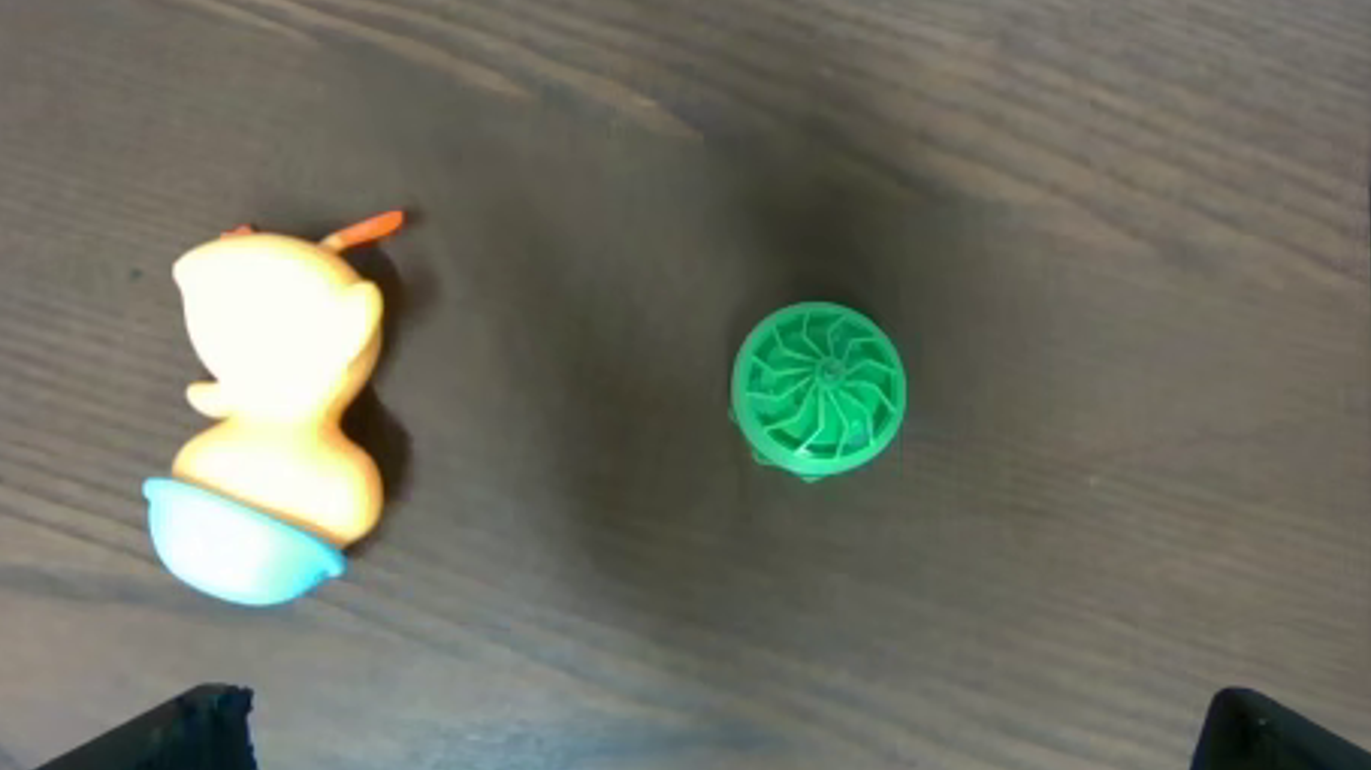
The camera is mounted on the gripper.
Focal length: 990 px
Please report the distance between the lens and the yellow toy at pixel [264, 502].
25 centimeters
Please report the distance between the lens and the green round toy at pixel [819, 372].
29 centimeters
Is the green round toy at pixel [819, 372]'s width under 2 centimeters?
no
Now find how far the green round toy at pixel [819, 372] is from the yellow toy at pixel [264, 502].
15 centimeters
